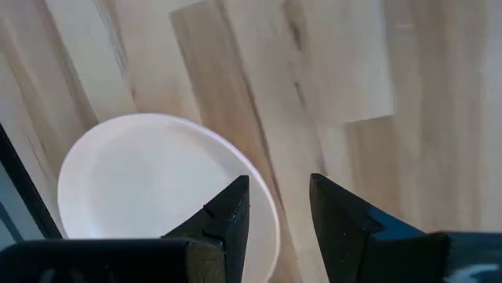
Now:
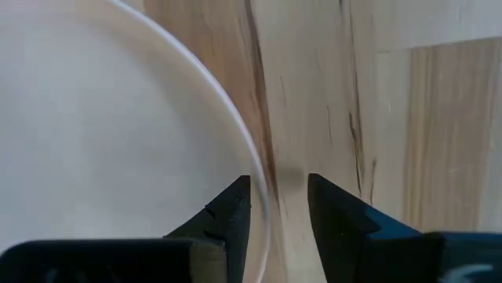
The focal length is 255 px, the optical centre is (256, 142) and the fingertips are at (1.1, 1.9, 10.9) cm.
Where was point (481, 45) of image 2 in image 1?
[383, 121]
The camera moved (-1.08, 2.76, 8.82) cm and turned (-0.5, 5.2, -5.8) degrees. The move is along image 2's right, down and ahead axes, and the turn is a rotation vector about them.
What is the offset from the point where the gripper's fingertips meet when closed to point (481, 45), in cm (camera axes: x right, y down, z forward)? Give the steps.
Same point in image 1: (383, 121)
Lens distortion: small
Corrected for the turn = (383, 121) rotated by (0.5, -5.2, 5.8) degrees = (357, 131)
Parallax in x = 357 - 481 = -124 px
Pixels from centre = 357 - 256 = 101 px
Depth = (focal length * move right - pixels from centre * move ahead) / parallax = (255 * (-1.08) - 101 * 8.82) / (-124) = (-275.4 - 890.82) / (-124) = -1166.22 / (-124) = 9.4 cm
Right of the camera = (x - centre x) * depth / focal length = (481 - 256) * 9.4 / 255 = 8.3 cm
Down from the camera = (y - centre y) * depth / focal length = (45 - 142) * 9.4 / 255 = -3.6 cm
From the fingertips = (right, down, depth) - fingertips = (8.3, -3.6, 9.4) - (1.1, 1.9, 10.9) = (7.2, -5.5, -1.5) cm
Between the fingers? no
